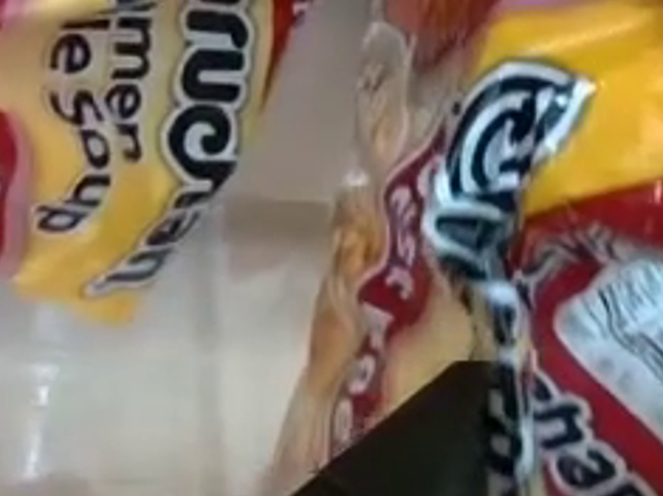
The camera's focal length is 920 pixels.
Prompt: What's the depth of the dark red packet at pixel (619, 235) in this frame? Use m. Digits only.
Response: 0.096

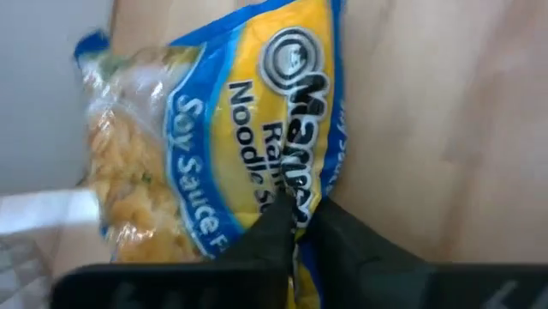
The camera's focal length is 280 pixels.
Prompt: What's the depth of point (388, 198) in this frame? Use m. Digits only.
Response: 0.097

